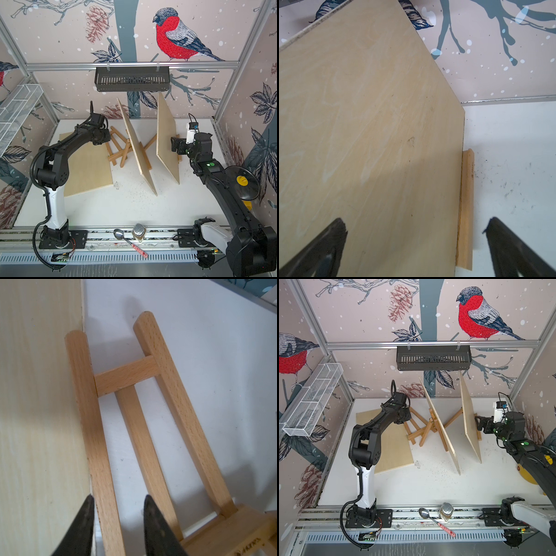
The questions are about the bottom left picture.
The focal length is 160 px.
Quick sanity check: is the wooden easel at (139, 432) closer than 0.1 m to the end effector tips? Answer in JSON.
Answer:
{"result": true}
